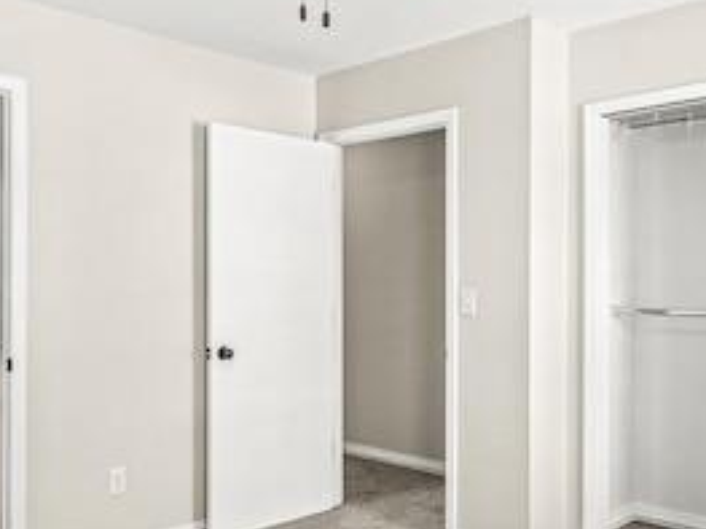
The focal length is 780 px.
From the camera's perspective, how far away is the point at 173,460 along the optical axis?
12.5ft

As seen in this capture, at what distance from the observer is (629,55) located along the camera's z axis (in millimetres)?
3632

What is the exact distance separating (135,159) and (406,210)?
2393 mm

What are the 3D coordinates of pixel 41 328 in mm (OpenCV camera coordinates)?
(-1359, 284, 3337)

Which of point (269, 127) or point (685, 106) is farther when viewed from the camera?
point (269, 127)

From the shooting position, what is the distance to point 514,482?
360cm

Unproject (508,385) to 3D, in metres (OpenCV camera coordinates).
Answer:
(0.72, 0.57, 3.66)

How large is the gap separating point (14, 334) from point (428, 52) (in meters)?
2.40

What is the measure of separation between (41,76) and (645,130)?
10.1 ft

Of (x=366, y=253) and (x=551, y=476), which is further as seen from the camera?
(x=366, y=253)

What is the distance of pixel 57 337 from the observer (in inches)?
134

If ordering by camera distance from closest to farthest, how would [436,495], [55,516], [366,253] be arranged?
[55,516] → [436,495] → [366,253]

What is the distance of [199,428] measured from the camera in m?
3.93

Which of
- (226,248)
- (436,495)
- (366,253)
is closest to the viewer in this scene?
(226,248)

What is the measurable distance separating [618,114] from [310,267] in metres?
1.75

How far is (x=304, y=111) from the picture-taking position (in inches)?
181

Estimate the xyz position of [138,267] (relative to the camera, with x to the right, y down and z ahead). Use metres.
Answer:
(-1.04, 0.02, 3.71)

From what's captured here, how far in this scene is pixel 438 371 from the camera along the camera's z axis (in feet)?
17.7

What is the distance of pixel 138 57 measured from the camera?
3.75 metres

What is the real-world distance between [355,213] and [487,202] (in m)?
2.27

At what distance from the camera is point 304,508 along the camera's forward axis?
167 inches

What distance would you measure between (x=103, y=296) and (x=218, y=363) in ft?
2.22

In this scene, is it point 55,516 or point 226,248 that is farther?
point 226,248
